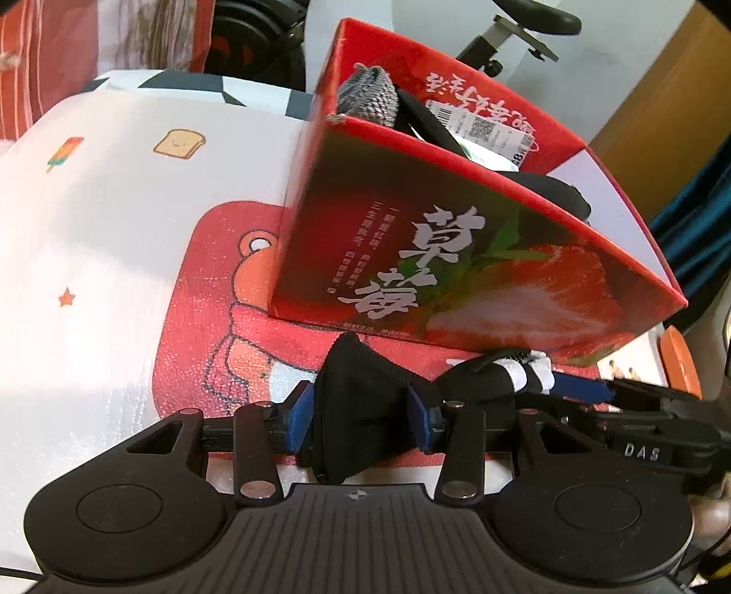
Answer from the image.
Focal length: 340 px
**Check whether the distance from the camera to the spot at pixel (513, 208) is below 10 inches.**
Yes

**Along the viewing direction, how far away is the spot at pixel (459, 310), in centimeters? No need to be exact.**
~19 centimeters

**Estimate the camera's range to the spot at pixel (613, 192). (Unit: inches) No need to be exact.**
~11 inches

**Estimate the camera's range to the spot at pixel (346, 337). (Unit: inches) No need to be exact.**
~7 inches

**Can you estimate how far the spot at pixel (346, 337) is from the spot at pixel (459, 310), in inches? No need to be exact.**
~3 inches

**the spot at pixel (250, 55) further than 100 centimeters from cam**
No

